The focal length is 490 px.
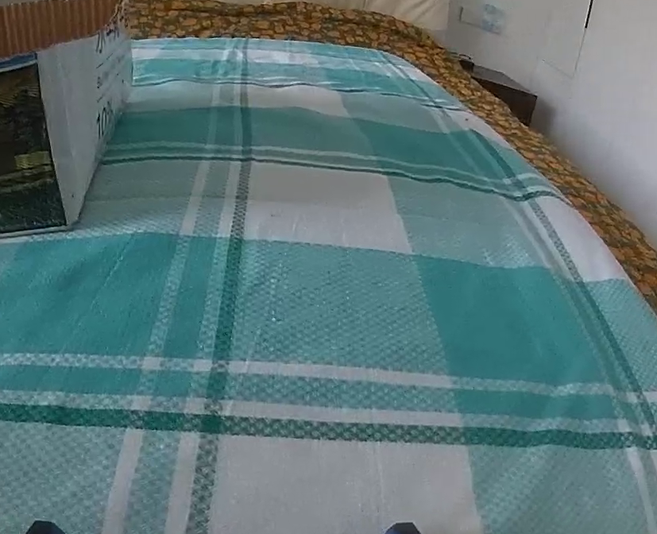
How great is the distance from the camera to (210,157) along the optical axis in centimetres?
27.1

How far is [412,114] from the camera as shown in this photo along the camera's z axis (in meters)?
0.39

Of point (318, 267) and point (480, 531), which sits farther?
point (318, 267)

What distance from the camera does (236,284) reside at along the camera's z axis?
0.18 m

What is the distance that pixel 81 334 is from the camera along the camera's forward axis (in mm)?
151

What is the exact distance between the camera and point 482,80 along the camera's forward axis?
2.19 m

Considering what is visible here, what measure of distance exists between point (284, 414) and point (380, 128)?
0.26 meters

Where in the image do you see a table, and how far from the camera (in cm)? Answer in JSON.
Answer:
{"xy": [311, 321], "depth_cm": 17.4}

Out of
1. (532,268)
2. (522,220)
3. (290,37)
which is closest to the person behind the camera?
(532,268)

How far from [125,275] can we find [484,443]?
0.14 metres

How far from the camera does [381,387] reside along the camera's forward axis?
0.508 feet

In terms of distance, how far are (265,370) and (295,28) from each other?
2003 mm

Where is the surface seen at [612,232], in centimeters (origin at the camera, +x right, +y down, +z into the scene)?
(66.8, -12.3, 101.3)

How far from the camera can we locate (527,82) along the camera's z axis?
99.46 inches

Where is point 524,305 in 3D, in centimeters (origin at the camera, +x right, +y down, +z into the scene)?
(8.8, 1.2, 20.7)

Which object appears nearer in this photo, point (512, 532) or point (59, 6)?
point (512, 532)

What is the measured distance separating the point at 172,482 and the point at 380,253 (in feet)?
0.44

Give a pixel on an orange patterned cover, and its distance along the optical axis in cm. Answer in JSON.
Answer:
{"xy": [311, 27], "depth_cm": 188.8}

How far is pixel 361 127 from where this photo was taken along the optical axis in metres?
0.34
